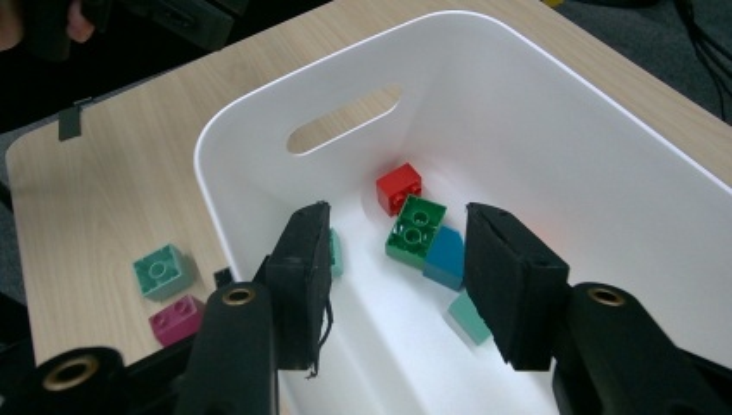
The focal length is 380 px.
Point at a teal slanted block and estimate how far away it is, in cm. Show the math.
Position in the image: (161, 270)
Edges: (151, 253), (172, 294)
Size in pixels = √((172 - 151)² + (294 - 253)²) = 46 px
Physical size ≈ 3.7 cm
Depth = focal length · physical size / size in pixels = 380 · 3.7 / 46 = 30.6 cm
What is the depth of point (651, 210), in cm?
18.0
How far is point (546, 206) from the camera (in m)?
0.245
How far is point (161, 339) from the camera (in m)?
0.256
